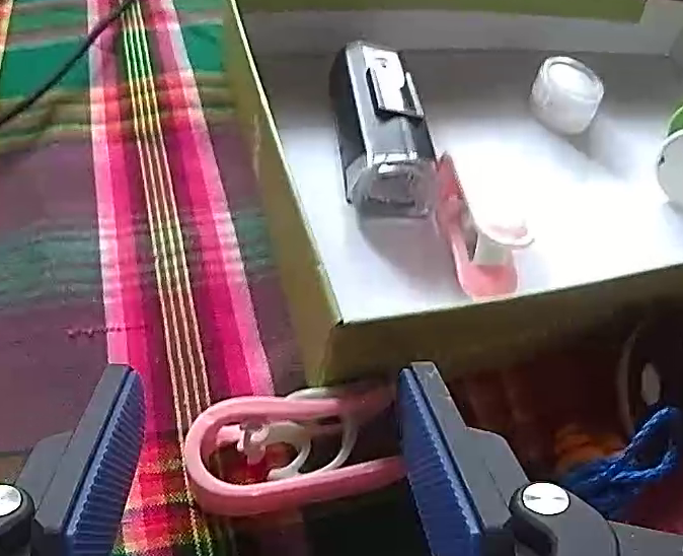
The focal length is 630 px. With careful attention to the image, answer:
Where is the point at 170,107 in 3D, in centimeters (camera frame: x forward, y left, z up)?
(20.6, 5.9, 5.9)

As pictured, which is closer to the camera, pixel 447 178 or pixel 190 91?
pixel 447 178

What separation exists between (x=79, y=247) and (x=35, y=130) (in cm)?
5.8

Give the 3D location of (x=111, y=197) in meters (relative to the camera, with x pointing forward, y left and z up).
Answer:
(0.179, 0.069, 0.024)

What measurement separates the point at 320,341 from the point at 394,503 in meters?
0.042

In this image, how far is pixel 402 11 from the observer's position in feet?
0.751

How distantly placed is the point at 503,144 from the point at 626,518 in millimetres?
135

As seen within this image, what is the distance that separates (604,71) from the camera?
0.266 metres

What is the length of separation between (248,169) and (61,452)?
12.3 centimetres

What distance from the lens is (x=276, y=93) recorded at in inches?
8.50

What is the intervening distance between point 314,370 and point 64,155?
11.1 centimetres

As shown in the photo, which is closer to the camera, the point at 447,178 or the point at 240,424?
the point at 240,424

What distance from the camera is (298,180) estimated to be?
0.191m

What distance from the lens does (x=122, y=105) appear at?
20.5 cm

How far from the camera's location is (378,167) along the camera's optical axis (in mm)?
172

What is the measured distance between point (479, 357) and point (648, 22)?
0.730 feet

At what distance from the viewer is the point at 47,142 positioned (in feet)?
0.617

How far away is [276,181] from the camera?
158 millimetres

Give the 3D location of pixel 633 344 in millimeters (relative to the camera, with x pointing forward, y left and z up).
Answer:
(144, -73, -18)

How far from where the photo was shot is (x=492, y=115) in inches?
8.99

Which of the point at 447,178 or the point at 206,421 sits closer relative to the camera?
the point at 206,421

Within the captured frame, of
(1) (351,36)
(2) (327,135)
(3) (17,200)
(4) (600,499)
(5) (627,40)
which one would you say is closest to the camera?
(4) (600,499)

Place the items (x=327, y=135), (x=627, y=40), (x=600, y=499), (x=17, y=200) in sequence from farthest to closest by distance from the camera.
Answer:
(x=627, y=40)
(x=327, y=135)
(x=17, y=200)
(x=600, y=499)
